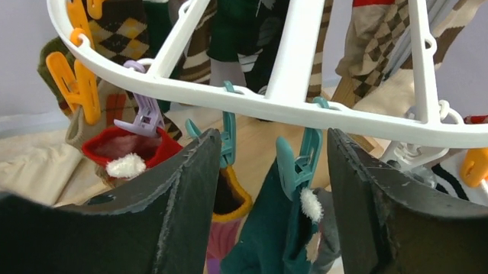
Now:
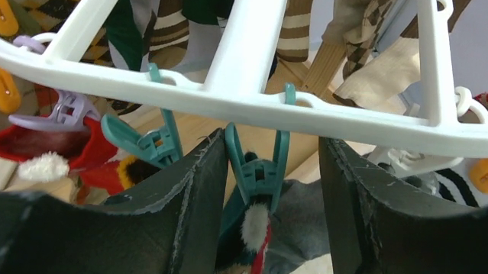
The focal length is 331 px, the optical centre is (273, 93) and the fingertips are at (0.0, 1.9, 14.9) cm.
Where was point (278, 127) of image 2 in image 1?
[316, 126]
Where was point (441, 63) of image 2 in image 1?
[425, 81]
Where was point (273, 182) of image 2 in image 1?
[309, 171]
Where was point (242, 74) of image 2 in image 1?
[291, 88]
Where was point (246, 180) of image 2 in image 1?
[294, 173]
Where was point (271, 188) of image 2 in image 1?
[309, 176]
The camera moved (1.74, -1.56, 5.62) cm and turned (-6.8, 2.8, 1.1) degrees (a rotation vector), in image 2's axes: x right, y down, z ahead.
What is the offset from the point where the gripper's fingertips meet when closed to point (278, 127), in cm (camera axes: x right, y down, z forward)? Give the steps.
In image 1: (316, 126)
Lens distortion: small
Corrected for the turn = (316, 126) rotated by (6.8, -2.8, -1.1) degrees = (300, 86)
Parallax in y = 86 − 127 = -41 px
Pixels from centre = 86 − 93 = -7 px
Depth = (focal length × move down − pixels from centre × move ahead) ÷ parallax = (331 × (-1.56) − (-7) × 5.62) ÷ (-41) = (-516.36 − (-39.34)) ÷ (-41) = -477.02 ÷ (-41) = 11.6 cm
Right of the camera = (x − centre x) × depth ÷ focal length = (278 − 273) × 11.6 ÷ 331 = 0.2 cm
Down from the camera = (y − centre y) × depth ÷ focal length = (127 − 93) × 11.6 ÷ 331 = 1.2 cm
Offset = (right, down, depth) − fingertips = (0.2, 1.2, 11.6) − (0.0, 1.9, 14.9) = (0.2, -0.7, -3.3) cm
Between the fingers? no
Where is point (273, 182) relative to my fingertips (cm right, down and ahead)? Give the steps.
In image 1: (309, 171)
Lens distortion: small
Corrected for the turn = (309, 171) rotated by (6.8, -2.8, -1.1) degrees = (293, 130)
Parallax in y = 130 − 182 = -52 px
Pixels from centre = 130 − 93 = 37 px
Depth = (focal length × move down − pixels from centre × move ahead) ÷ parallax = (331 × (-1.56) − 37 × 5.62) ÷ (-52) = (-516.36 − 207.94) ÷ (-52) = -724.3 ÷ (-52) = 13.9 cm
Right of the camera = (x − centre x) × depth ÷ focal length = (273 − 273) × 13.9 ÷ 331 = 0.0 cm
Down from the camera = (y − centre y) × depth ÷ focal length = (182 − 93) × 13.9 ÷ 331 = 3.7 cm
Offset = (right, down, depth) − fingertips = (0.0, 3.7, 13.9) − (0.0, 1.9, 14.9) = (0.0, 1.8, -1.0) cm
Between the fingers? yes
